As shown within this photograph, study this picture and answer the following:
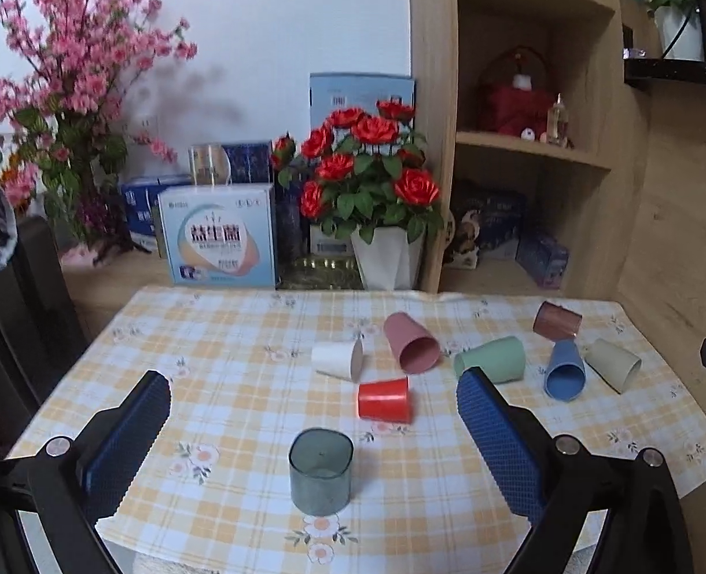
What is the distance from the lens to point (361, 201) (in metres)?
0.59

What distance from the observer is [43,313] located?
59.9cm

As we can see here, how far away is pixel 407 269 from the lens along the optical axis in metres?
0.76

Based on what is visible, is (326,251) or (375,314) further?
(326,251)

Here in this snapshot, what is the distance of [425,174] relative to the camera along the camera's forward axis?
0.61 meters

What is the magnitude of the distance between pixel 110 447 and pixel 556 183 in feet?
3.57

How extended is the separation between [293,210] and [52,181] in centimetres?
79.4

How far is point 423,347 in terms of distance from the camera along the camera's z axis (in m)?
0.59

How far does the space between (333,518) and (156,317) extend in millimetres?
534

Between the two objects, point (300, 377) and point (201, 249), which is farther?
point (201, 249)

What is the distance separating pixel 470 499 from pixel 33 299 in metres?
0.92

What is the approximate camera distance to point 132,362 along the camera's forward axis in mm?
526

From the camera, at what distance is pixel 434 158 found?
680 millimetres

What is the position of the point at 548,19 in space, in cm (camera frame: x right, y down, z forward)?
(56.8, -70.7, 66.0)

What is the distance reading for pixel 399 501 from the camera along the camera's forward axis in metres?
0.36

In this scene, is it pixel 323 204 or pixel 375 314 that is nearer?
pixel 323 204

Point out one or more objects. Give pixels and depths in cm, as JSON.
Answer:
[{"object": "red rose pot", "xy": [386, 209], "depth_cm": 62.8}, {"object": "translucent grey-green cup", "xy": [320, 471], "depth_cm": 30.5}, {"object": "pink blossom plant", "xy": [71, 76], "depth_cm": 58.3}, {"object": "checked tablecloth", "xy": [221, 348], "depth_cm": 59.0}]

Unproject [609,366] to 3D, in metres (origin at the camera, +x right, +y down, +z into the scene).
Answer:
(0.469, 0.148, 0.510)
